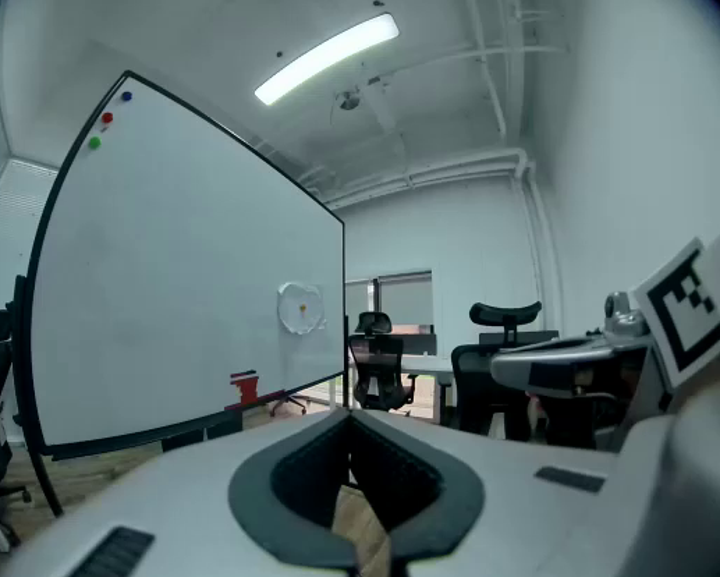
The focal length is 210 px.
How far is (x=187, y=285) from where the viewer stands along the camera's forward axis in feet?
1.42

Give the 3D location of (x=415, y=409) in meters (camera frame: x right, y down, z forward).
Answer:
(0.704, 1.468, 2.312)

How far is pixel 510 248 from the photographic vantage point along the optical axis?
2.07m

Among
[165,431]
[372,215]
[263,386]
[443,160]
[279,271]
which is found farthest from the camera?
[372,215]

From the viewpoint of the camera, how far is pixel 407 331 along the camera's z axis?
2588 mm

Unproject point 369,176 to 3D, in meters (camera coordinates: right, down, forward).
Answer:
(0.135, -1.437, 2.554)

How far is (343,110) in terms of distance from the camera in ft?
7.00

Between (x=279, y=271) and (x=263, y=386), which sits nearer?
(x=263, y=386)

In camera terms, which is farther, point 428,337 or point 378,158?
point 378,158

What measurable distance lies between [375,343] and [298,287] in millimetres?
1106

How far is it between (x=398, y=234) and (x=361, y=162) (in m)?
1.24

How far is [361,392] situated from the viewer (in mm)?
1772

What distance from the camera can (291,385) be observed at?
2.398ft

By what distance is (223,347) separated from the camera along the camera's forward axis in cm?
50.3

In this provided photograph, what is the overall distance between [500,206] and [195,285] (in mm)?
2867

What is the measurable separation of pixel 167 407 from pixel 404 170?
279.4cm

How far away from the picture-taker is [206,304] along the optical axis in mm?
476

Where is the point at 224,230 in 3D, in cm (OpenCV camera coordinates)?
(-39.5, -17.8, 54.7)

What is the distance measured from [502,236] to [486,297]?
0.73 m

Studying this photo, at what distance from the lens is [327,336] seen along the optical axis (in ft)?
3.28

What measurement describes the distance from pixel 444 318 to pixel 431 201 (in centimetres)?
149.0

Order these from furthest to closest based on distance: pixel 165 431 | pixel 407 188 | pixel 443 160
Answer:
pixel 407 188 → pixel 443 160 → pixel 165 431

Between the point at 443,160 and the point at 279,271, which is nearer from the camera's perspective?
the point at 279,271
